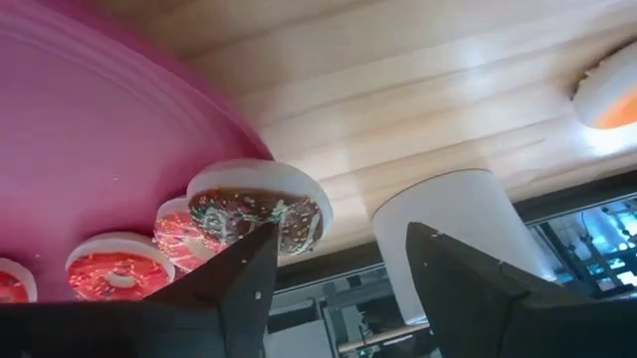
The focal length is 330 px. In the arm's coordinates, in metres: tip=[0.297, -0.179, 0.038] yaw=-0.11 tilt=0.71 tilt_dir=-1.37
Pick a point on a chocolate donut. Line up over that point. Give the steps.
Chocolate donut: at (261, 216)
Spot straight below the gripper: (313, 129)
Gap right in the picture ≈ -0.027 m
Gap up in the picture ≈ 0.008 m, ignoring height (the point only appears below the landing spot because of the viewpoint)
Picture right, in the arm's axes = (cos(yaw), sin(yaw)) = (cos(-0.11), sin(-0.11)) = (0.994, -0.110)
Picture up, in the arm's axes = (-sin(yaw), cos(yaw)) = (0.110, 0.994)
Move = gap right · picture right + gap up · picture up = -0.027 · (0.994, -0.110) + 0.008 · (0.110, 0.994) = (-0.026, 0.011) m
Target = tip + move = (0.297, -0.179) + (-0.026, 0.011) = (0.271, -0.168) m
Distance to move = √((-0.026)² + 0.011²) = 0.028 m
Lined up before the move (within 0.02 m)? 0.028 ≥ 0.02, so no
